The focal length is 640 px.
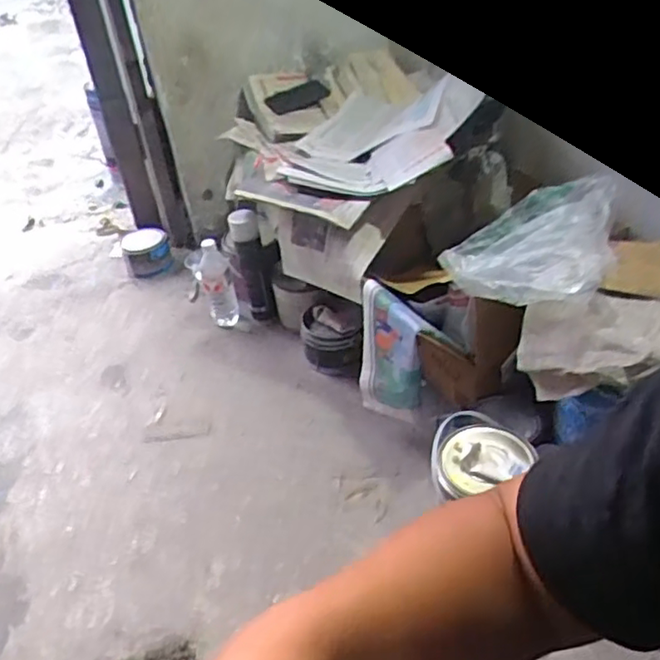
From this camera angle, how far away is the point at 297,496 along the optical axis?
1.140 metres

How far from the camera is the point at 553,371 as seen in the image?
37.17 inches

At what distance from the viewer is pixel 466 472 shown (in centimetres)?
98.5

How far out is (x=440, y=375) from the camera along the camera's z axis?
1.255 m

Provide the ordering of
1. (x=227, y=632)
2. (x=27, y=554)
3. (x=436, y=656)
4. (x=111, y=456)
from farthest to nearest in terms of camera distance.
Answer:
(x=111, y=456) → (x=27, y=554) → (x=227, y=632) → (x=436, y=656)

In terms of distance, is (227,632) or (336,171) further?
(336,171)

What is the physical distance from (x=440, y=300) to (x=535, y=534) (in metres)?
0.837

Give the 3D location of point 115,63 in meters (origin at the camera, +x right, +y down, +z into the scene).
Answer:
(-0.482, -0.599, 1.447)

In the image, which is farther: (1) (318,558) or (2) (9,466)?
(2) (9,466)

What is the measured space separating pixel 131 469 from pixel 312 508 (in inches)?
15.06

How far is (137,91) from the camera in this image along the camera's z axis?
1473mm

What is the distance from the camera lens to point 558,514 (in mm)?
339

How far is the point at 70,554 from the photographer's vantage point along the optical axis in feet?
3.675

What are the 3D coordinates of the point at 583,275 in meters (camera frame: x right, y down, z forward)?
(0.359, -0.077, 0.913)

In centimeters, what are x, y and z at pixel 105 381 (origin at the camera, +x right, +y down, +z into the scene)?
(-50.6, 11.7, 145.3)

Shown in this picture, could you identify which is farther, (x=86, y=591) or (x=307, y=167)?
(x=307, y=167)

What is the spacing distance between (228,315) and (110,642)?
79.7 centimetres

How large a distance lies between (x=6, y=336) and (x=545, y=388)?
133.3 centimetres

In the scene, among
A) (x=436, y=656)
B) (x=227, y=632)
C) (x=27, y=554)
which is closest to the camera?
(x=436, y=656)

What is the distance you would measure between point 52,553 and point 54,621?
0.133m

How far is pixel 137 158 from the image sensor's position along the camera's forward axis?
1.681m

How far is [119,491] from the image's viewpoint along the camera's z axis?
3.991 feet

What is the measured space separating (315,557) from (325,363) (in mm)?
459
